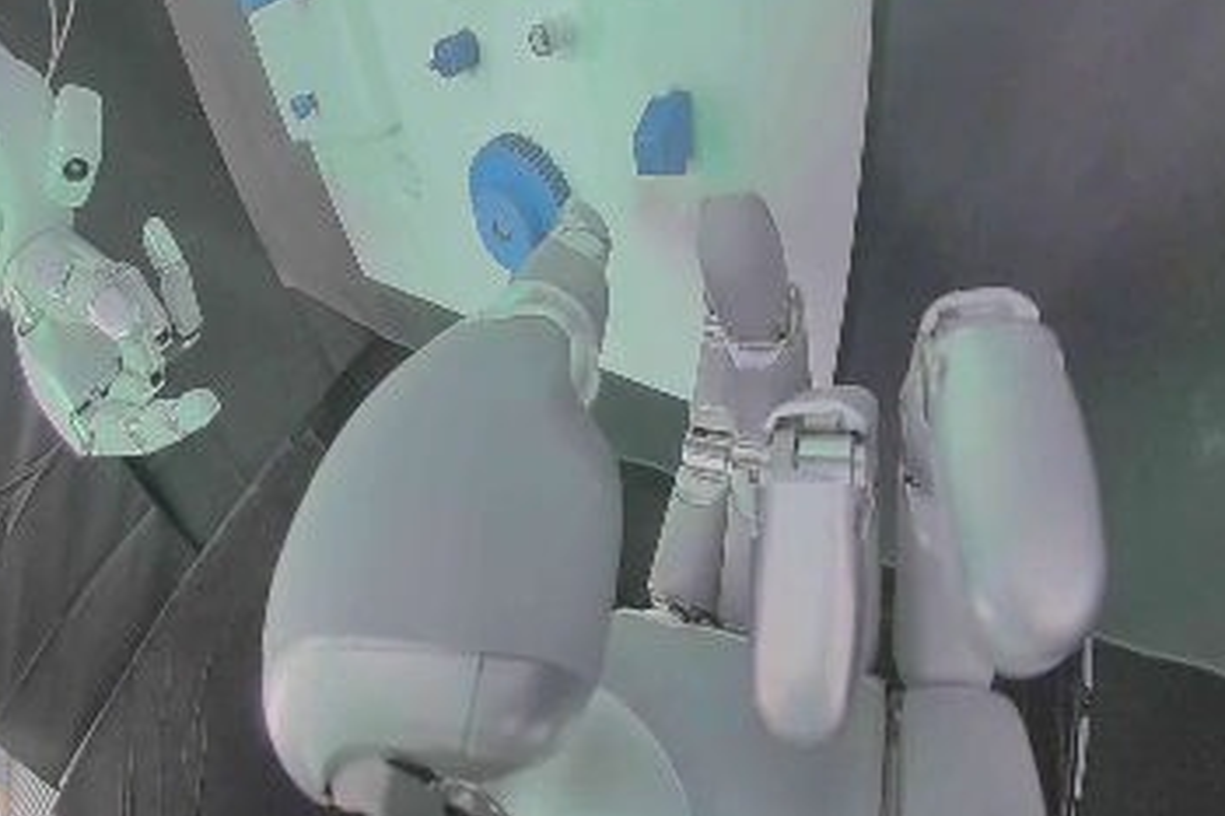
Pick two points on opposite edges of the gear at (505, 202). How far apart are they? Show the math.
Real size ≈ 4.6 cm
Endpoints: (481, 232), (548, 151)
Apparent size = √((548 - 481)² + (232 - 151)²) = 105 px
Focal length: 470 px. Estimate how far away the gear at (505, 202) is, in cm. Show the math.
Depth = focal length × real size / apparent size = 470 × 4.6 / 105 = 20.6 cm
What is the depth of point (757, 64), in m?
0.129
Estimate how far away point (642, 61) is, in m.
0.149
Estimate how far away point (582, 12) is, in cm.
14.9
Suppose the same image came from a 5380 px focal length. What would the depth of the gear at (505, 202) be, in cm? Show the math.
Depth = focal length × real size / apparent size = 5380 × 4.6 / 105 = 235.7 cm
